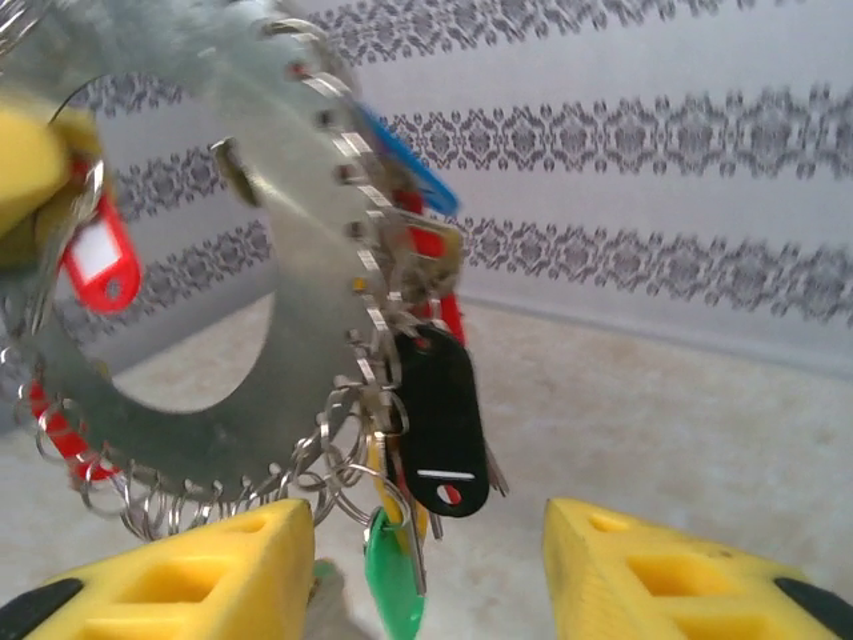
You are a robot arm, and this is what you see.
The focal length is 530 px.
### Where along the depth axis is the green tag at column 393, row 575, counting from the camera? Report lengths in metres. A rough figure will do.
0.13

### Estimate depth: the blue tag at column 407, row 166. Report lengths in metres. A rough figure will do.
0.12

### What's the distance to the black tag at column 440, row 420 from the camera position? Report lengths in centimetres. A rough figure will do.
12

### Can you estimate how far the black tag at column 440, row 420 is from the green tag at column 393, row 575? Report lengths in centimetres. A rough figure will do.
5

